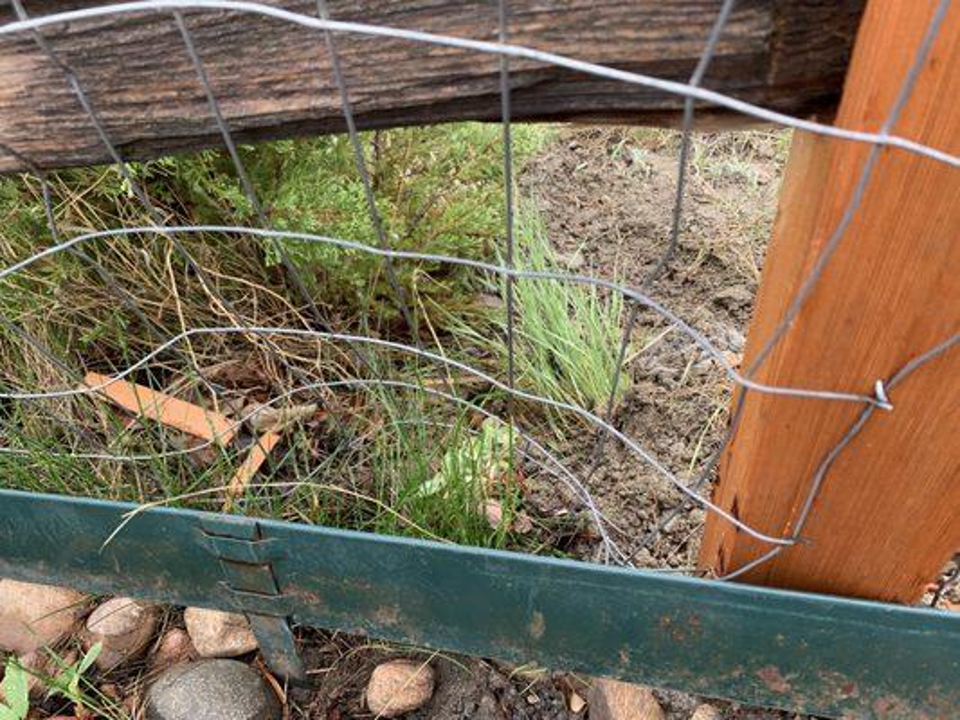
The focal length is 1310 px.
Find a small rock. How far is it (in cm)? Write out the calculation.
Pixel: (121, 630)
Endpoints: (96, 661), (155, 605)
Apparent size = sqrt((155 - 96)^2 + (661 - 605)^2) = 81 px
Actual size ≈ 6.6 cm
Distance = focal length * actual size / apparent size = 1310 * 6.6 / 81 = 106.7 cm
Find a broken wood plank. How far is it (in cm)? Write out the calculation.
Pixel: (166, 409)
Endpoints: (85, 378), (235, 434)
Apparent size = sqrt((235 - 85)^2 + (434 - 378)^2) = 160 px
Actual size ≈ 13.6 cm
Distance = focal length * actual size / apparent size = 1310 * 13.6 / 160 = 111.3 cm
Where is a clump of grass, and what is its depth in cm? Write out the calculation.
Pixel: (555, 328)
Endpoints: (519, 215), (597, 411)
Apparent size = sqrt((597 - 519)^2 + (411 - 215)^2) = 211 px
Actual size ≈ 18.3 cm
Distance = focal length * actual size / apparent size = 1310 * 18.3 / 211 = 113.6 cm
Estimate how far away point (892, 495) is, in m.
0.808
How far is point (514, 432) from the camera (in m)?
1.081
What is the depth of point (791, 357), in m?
0.749
